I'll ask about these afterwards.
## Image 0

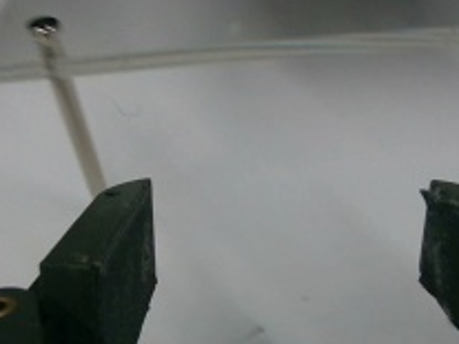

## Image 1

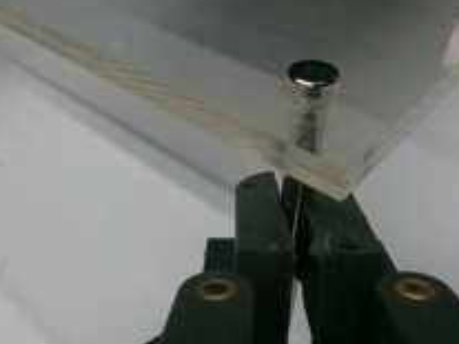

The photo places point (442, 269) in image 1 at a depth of 14.9 centimeters.
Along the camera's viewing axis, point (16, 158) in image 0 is 18.5 centimeters out.
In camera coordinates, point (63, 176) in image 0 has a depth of 18.1 centimeters.
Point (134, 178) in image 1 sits 19.4 centimeters from the camera.
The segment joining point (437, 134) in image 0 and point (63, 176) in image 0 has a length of 14.9 centimeters.
